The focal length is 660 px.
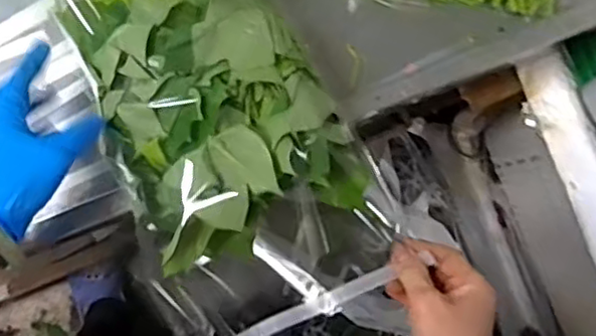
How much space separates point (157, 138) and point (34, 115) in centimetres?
14.4

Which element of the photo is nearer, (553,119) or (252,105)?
(252,105)

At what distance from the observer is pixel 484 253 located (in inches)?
48.53

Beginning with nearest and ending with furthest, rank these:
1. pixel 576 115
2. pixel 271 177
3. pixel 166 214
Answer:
pixel 271 177, pixel 166 214, pixel 576 115

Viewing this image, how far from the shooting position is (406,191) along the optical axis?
146.3 cm

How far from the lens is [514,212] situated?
1.17 m

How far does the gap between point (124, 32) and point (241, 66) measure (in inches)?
3.99

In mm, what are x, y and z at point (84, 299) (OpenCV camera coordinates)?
(-420, 256, 1279)

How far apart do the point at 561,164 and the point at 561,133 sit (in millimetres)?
38

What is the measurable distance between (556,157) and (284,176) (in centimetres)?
47.5

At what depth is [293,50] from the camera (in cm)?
53.2

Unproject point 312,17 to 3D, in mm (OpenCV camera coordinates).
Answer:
(12, -144, 624)

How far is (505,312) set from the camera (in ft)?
4.04

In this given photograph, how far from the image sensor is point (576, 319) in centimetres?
114.0

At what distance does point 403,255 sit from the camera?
0.56 metres

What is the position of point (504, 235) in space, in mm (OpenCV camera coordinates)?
(341, 110, 1188)

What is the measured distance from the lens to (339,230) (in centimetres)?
138.8

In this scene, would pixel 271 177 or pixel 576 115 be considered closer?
pixel 271 177

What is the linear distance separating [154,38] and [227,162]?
0.12 meters

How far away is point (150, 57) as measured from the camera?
1.673 ft

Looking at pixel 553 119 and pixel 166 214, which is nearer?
pixel 166 214

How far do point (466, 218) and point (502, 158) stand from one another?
0.14 metres

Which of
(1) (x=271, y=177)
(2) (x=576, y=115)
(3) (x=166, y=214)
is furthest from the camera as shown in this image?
(2) (x=576, y=115)
